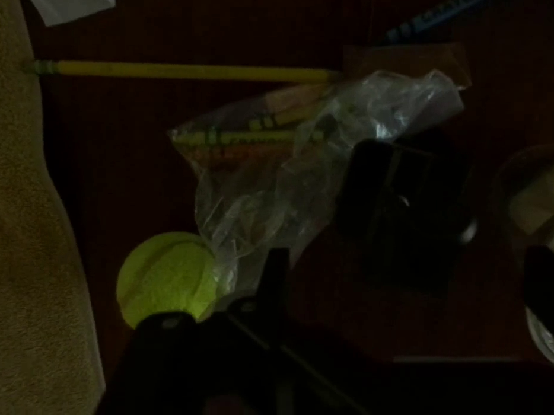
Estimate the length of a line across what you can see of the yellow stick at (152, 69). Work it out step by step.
Actual size ≈ 16.5 cm
Opposite edges: (33, 66), (341, 76)
Size in the image = sqrt((341 - 33)^2 + (76 - 66)^2) = 308 px
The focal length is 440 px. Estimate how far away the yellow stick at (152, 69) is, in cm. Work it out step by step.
Depth = focal length * actual size / size in the image = 440 * 16.5 / 308 = 23.6 cm
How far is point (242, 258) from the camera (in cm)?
22.9
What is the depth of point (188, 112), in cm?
24.8
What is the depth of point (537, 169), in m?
0.23
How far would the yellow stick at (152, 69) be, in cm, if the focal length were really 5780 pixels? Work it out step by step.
Depth = focal length * actual size / size in the image = 5780 * 16.5 / 308 = 309.6 cm
